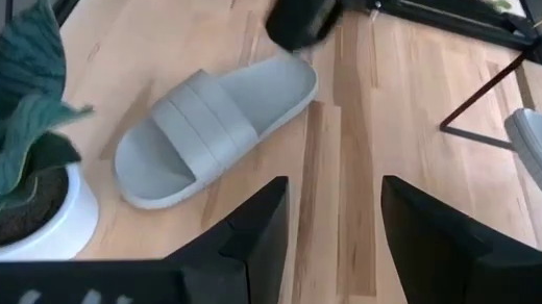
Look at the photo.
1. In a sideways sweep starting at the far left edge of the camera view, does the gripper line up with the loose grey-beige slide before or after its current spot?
before
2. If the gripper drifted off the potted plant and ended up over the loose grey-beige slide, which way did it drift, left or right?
right
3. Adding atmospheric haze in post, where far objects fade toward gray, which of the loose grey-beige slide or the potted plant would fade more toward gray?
the loose grey-beige slide
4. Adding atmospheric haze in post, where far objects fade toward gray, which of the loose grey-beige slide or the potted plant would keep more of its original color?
the potted plant
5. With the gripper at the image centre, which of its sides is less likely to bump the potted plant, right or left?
right
